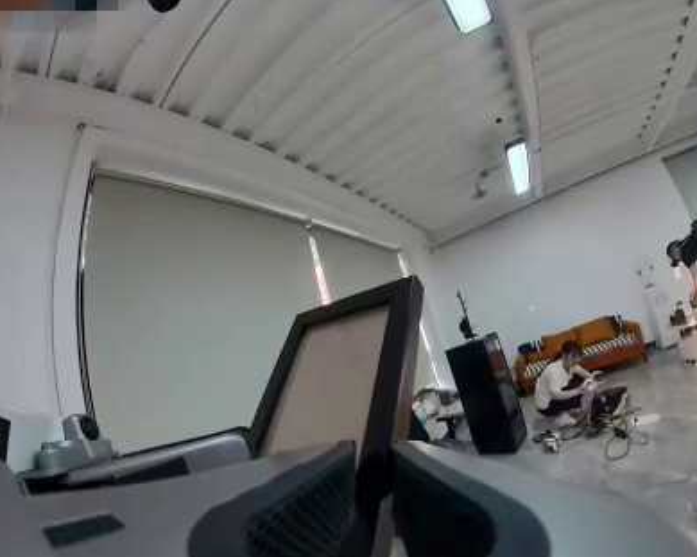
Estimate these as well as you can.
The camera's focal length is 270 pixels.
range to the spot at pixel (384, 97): 190 centimetres
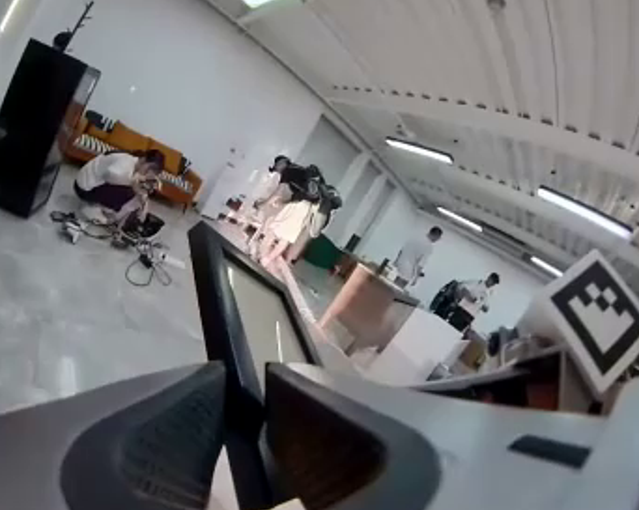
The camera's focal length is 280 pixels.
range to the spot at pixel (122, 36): 234 centimetres
